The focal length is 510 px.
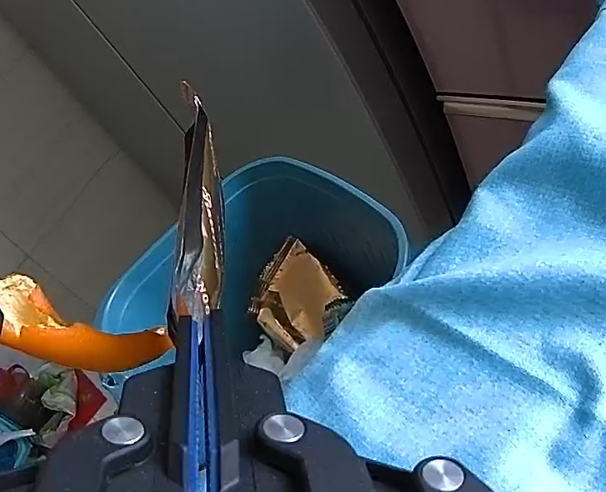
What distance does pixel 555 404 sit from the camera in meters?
0.128

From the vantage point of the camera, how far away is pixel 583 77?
0.184 metres

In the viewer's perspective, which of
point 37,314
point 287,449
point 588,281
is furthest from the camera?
point 37,314

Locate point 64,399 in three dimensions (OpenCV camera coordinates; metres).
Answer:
(-0.595, 0.409, 1.180)

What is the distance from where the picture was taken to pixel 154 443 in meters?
0.068

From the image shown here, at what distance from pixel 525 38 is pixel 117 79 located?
0.755 meters

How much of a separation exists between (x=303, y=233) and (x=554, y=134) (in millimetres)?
233

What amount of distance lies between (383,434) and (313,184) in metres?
0.207

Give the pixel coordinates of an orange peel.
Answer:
(75, 337)

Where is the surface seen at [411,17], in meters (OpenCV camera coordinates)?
(0.142, -0.270, 0.571)

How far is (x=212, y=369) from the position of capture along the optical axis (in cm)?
8.5

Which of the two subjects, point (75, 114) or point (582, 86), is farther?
point (75, 114)

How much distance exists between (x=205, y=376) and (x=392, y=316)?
9.8 cm

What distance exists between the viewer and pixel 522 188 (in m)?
0.174

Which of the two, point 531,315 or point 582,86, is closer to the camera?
point 531,315

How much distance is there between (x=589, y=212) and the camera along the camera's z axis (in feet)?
0.500

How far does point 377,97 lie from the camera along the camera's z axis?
0.634 m

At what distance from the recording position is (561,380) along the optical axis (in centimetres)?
13.1
